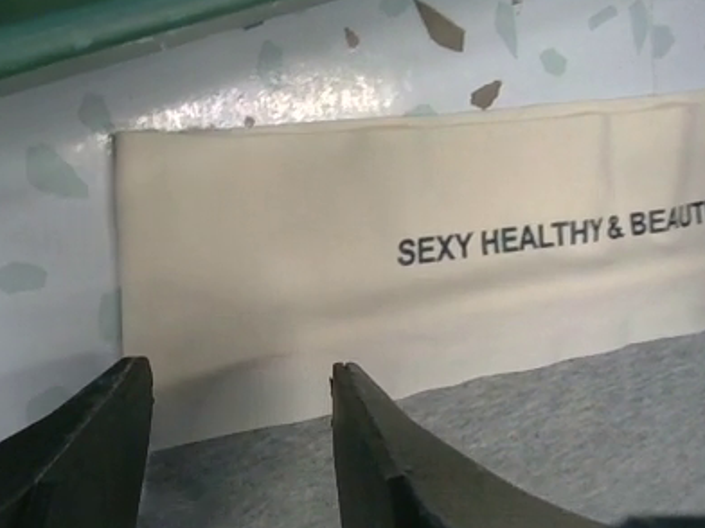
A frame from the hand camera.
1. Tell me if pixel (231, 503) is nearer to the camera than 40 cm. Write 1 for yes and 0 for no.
1
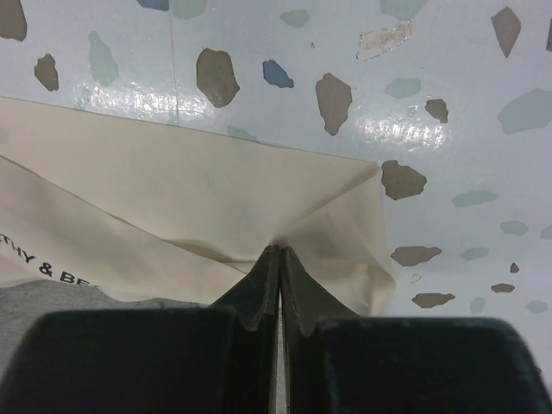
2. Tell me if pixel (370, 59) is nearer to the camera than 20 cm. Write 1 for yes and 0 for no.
1
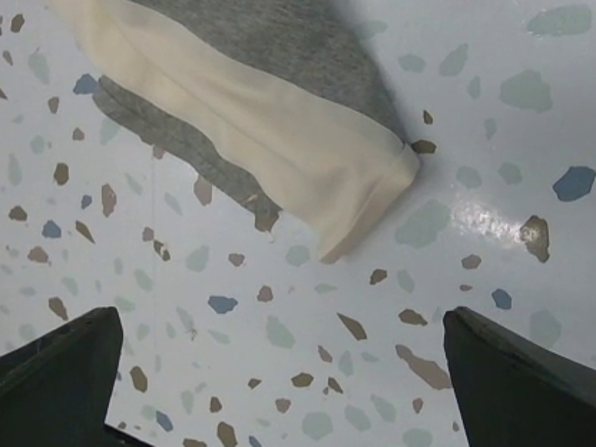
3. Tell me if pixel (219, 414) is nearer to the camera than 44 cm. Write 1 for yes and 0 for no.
1
